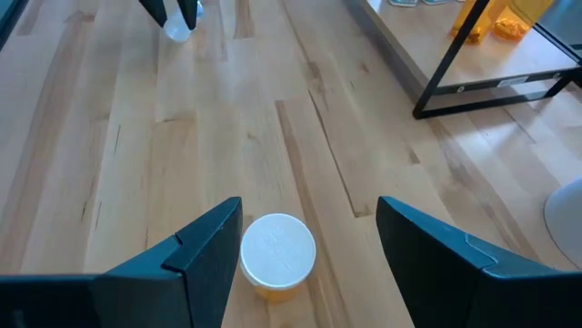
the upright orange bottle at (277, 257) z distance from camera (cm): 17
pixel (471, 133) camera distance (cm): 32
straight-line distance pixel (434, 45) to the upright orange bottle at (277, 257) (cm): 31
